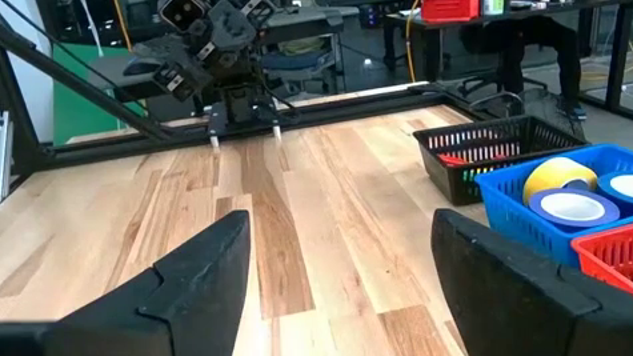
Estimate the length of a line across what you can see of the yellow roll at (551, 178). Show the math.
True size ~ 5.6 cm
Edges: (526, 184), (591, 170)
Size in pixels = sqrt((591 - 526)**2 + (184 - 170)**2) = 66 px
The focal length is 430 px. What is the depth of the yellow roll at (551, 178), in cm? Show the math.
Distance from the camera = focal length * true size / size in pixels = 430 * 5.6 / 66 = 36.5 cm
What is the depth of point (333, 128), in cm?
73.6
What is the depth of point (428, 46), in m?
2.964
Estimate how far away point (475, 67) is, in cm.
338.3
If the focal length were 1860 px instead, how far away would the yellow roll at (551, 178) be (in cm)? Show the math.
Distance from the camera = focal length * true size / size in pixels = 1860 * 5.6 / 66 = 157.8 cm
